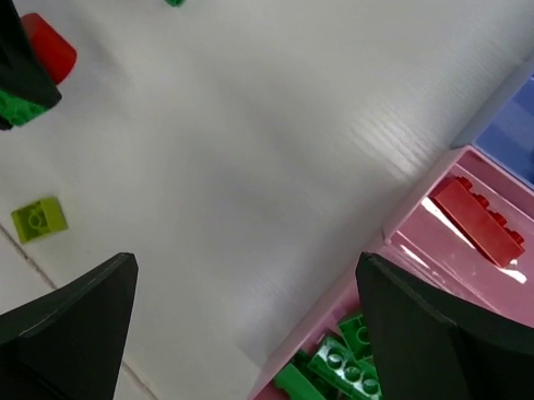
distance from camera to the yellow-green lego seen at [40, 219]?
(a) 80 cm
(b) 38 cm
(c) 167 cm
b
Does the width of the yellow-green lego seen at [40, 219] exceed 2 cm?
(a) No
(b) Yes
b
